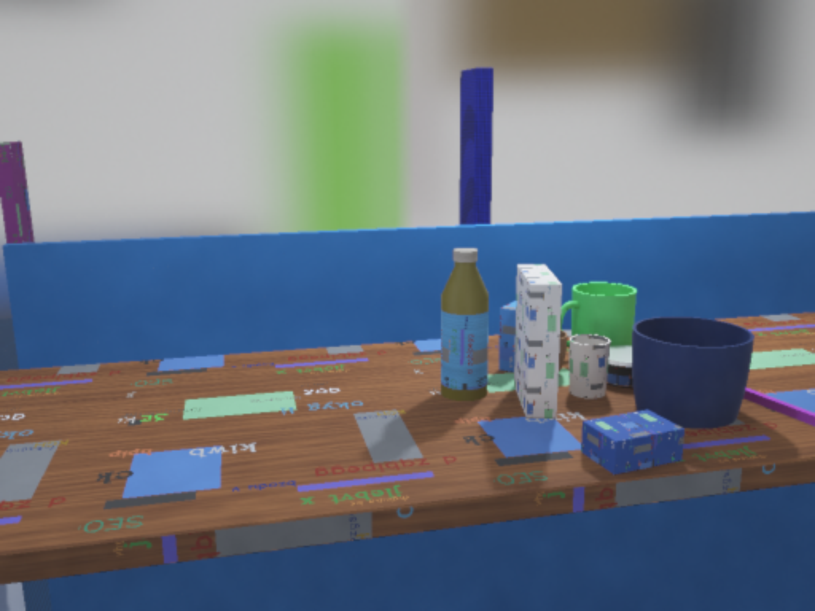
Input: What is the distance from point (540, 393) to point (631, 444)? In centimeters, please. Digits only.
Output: 15.5
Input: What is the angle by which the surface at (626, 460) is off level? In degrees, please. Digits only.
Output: 90
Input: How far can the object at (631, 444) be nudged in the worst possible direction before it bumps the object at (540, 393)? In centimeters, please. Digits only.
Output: 9.0
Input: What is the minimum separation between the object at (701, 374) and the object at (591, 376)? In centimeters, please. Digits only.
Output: 3.0
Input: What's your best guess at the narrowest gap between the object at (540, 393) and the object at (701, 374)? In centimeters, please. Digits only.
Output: 9.2
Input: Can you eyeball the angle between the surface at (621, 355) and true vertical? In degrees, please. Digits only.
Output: 88
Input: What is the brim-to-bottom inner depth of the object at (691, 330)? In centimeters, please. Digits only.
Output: 9.6
